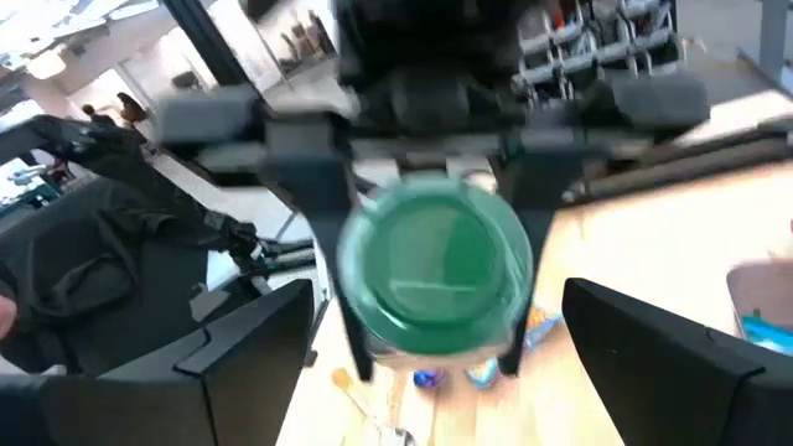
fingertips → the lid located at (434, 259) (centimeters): 1.8
